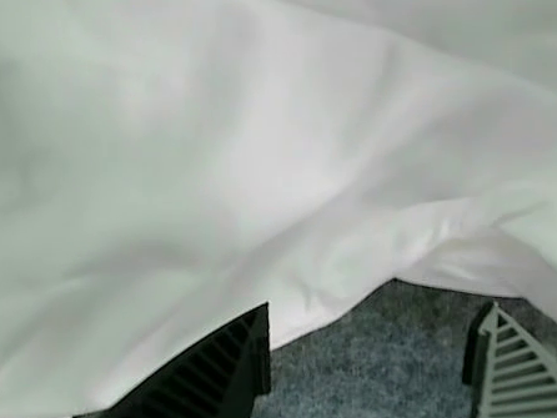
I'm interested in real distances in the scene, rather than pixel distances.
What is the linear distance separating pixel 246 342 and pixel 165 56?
96 mm

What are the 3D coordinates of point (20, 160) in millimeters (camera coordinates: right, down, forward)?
(-75, -14, 168)

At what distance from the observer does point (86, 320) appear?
0.161 meters

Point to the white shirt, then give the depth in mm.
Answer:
[215, 150], 168 mm

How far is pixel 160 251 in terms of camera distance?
0.163 metres

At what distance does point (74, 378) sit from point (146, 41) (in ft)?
0.326

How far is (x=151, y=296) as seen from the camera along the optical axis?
0.529ft

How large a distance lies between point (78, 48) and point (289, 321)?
3.97 inches

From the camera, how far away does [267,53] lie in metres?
0.171

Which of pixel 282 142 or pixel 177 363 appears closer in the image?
pixel 177 363

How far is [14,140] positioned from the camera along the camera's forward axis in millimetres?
168

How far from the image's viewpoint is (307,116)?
16.8 centimetres

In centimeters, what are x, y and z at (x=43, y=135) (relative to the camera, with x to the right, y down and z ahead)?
(-6.8, -2.1, 16.8)

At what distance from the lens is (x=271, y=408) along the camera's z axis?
0.478 feet

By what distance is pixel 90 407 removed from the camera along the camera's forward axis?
15.4cm

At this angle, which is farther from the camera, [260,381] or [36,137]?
[36,137]
